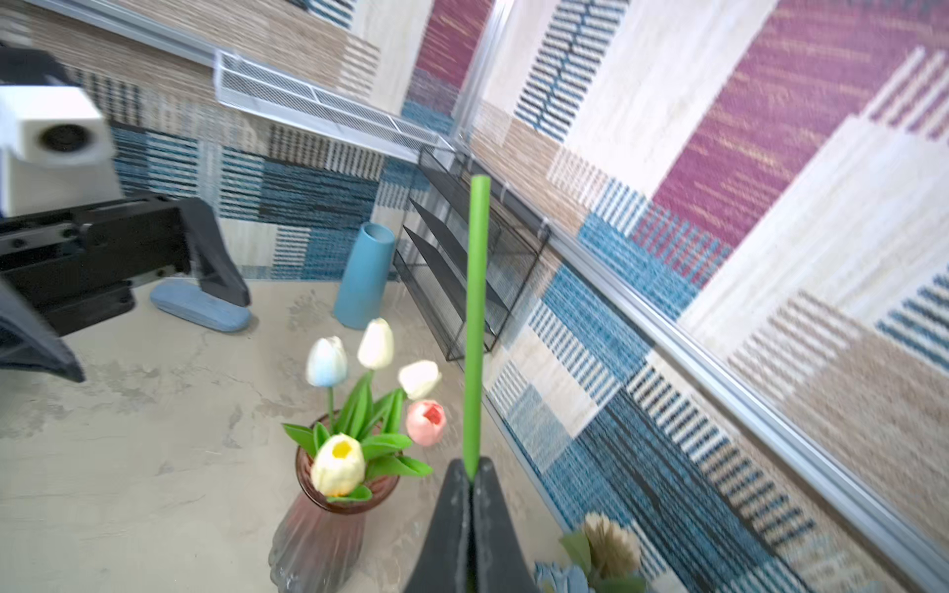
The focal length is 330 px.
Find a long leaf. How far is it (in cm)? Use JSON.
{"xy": [301, 433], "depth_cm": 29.4}
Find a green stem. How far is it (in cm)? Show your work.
Pixel: (479, 182)
Opposite edges: (468, 476), (480, 175)
Apparent span = √((480 - 468)² + (476 - 175)²) = 301 px
Real span ≈ 7.1 cm
Distance = focal length × real span / apparent span = 330 × 7.1 / 301 = 7.8 cm
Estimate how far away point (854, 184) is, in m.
0.350
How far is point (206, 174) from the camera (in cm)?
64.8
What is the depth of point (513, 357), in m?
0.743
